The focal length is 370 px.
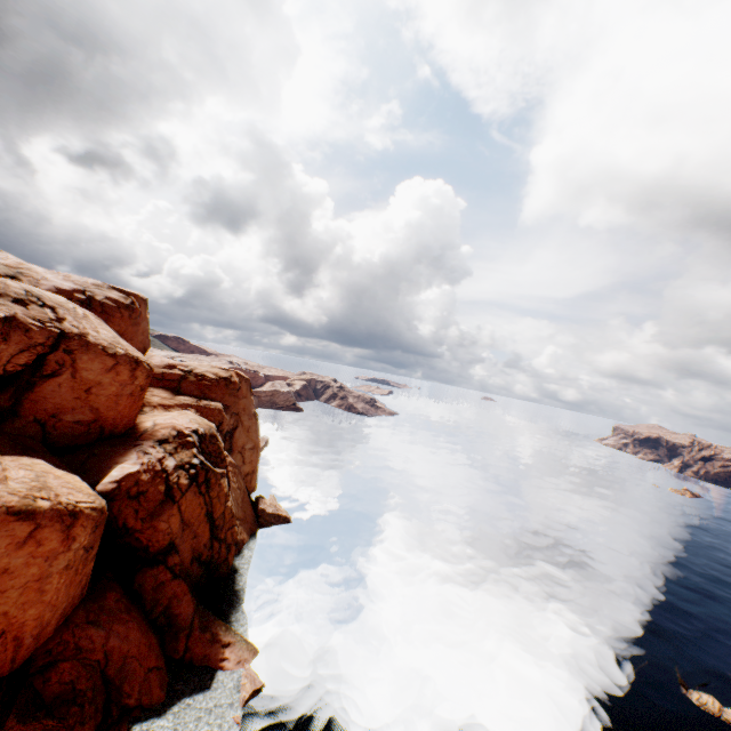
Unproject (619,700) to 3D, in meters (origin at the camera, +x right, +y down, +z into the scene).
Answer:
(22.60, 29.81, 32.50)

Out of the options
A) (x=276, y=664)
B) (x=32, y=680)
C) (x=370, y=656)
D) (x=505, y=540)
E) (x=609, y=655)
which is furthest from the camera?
(x=505, y=540)

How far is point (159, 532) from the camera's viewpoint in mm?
29156

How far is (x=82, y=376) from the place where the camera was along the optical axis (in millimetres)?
31078

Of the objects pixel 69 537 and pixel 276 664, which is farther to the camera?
pixel 276 664

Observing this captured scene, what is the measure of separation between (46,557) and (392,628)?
29.8m

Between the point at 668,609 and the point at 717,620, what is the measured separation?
6153 millimetres

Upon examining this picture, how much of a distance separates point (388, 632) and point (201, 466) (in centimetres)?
2418

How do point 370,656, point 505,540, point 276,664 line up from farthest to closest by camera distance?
point 505,540, point 370,656, point 276,664

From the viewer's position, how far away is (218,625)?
99.7 feet

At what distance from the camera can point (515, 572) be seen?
5069cm

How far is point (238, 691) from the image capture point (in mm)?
26859

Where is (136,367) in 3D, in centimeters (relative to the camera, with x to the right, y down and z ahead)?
(-2185, 16, 3488)

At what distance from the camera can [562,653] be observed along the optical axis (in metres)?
36.9

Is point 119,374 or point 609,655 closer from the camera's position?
point 119,374

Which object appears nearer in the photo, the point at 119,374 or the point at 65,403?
the point at 65,403

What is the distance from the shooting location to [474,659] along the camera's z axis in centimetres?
3412

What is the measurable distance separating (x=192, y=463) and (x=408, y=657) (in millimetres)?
26405

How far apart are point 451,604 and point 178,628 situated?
2843 cm

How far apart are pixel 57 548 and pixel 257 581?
22479 mm

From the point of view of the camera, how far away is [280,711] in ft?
86.0

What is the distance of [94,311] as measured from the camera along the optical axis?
37188mm

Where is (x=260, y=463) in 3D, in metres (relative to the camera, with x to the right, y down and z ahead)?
(-21.43, 20.02, 74.94)
